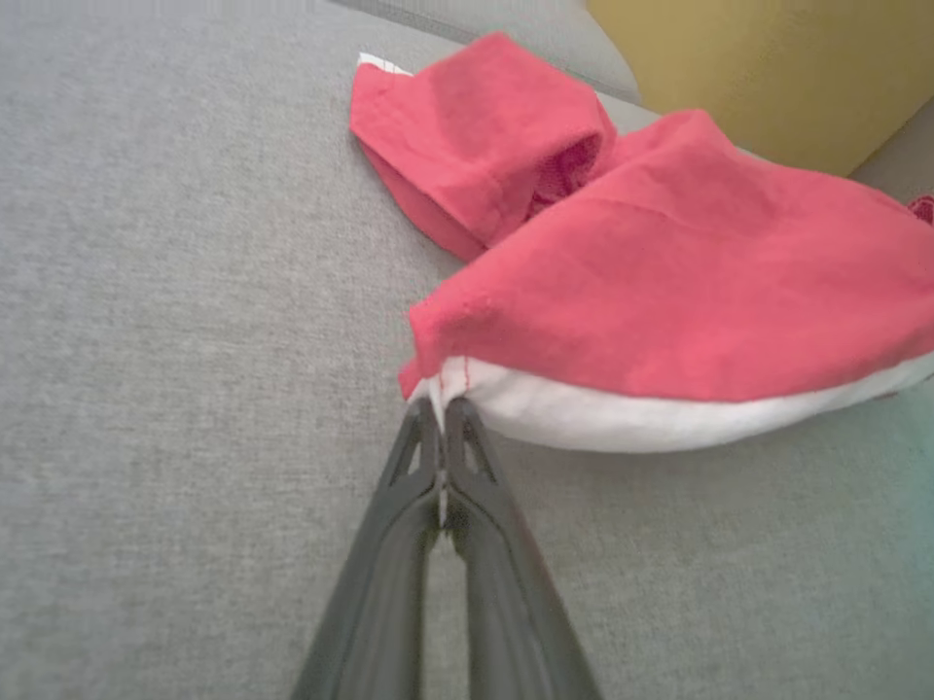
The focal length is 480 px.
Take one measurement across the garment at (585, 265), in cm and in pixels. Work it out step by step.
True size ≈ 21.1 cm
Edge pixels: (389, 190), (904, 388)
Size in pixels = sqrt((904 - 389)^2 + (388 - 190)^2) = 552 px
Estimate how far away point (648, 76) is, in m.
0.663
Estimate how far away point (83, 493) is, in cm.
10.2
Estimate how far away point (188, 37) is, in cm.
20.5
